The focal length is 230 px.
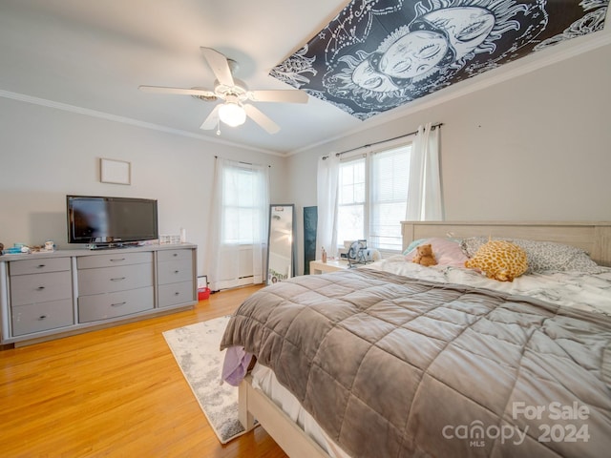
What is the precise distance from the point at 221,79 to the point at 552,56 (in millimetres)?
2566

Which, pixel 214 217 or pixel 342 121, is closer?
pixel 342 121

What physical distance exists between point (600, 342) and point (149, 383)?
2405 millimetres

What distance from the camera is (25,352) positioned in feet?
6.74

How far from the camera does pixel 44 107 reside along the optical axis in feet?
8.36

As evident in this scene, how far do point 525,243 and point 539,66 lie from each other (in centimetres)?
147

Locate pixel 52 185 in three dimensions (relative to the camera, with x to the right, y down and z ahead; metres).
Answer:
(-2.86, -0.49, 2.62)

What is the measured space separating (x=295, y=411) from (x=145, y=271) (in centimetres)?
258

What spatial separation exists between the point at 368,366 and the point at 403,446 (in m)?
0.18

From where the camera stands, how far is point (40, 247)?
2.47m

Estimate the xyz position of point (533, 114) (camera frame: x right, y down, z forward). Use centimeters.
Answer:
(191, -96, 194)

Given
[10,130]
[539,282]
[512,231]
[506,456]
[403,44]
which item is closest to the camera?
[506,456]

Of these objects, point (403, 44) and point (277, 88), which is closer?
point (403, 44)

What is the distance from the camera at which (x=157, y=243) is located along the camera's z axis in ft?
10.2

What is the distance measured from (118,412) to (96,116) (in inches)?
125

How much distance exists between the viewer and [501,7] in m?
1.38

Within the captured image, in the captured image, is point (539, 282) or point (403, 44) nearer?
point (539, 282)

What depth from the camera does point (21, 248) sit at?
225cm

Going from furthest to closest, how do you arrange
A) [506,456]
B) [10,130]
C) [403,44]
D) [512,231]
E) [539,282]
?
[10,130] → [512,231] → [403,44] → [539,282] → [506,456]

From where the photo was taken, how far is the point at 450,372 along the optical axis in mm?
595

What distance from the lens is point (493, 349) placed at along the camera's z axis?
2.22 ft

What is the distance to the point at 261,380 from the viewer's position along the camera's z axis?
3.85ft

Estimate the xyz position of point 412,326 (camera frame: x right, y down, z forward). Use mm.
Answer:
(385, 351, 830)
